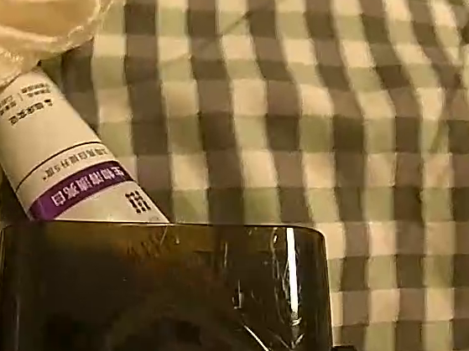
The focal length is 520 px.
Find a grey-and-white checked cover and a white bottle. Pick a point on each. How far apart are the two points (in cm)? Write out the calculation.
Grey-and-white checked cover: pixel (383, 27), depth ~ 14.8 cm
White bottle: pixel (57, 162), depth ~ 12.2 cm
Difference across the image ~ 10.7 cm
Depth difference = 14.8 - 12.2 = 2.6 cm
Distance = sqrt(difference across the image**2 + depth difference**2) = sqrt(10.7**2 + 2.6**2) = 11.0 cm
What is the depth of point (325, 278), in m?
0.102
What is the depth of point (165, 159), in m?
0.136
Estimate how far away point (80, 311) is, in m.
0.093
